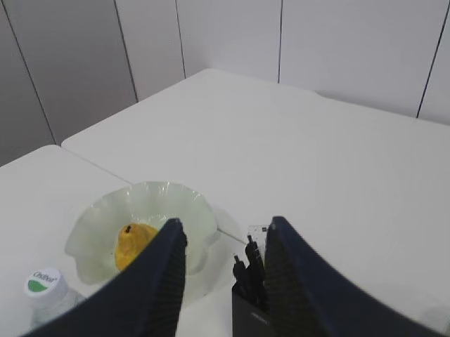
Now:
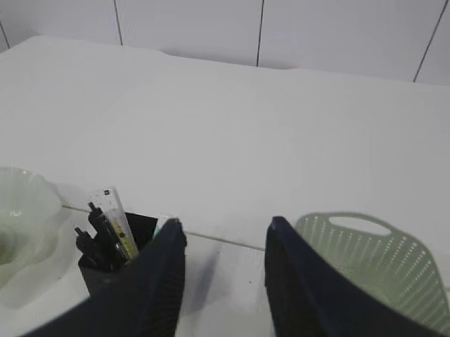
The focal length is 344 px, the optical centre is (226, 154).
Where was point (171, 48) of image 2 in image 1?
[326, 91]
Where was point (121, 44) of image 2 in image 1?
[278, 82]
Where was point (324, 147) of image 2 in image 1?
out of view
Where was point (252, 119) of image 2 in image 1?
[407, 176]
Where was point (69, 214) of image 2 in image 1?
[219, 236]
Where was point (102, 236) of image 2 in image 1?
[253, 270]
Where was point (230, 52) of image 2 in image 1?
[388, 100]
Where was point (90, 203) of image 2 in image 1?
[249, 236]
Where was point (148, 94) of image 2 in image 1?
[298, 134]
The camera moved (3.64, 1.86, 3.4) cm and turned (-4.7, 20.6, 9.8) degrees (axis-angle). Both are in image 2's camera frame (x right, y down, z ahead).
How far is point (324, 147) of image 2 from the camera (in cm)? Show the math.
Match in image 1: out of view, so can't triangulate
Depth by eye: about 65.8 cm
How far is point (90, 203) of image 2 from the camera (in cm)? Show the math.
Match in image 1: (249, 236)
Lens distortion: small
Corrected for the turn = (249, 236) rotated by (4.7, -20.6, -9.8) degrees = (135, 214)
Disparity in x = 135 - 90 = 45 px
Pixels from centre = 135 - 226 = -91 px
Depth = (focal length * move right - pixels from centre * move ahead) / disparity = (344 * 3.64 - (-91) * 3.4) / 45 = (1252.16 - (-309.4)) / 45 = 1561.56 / 45 = 34.7 cm
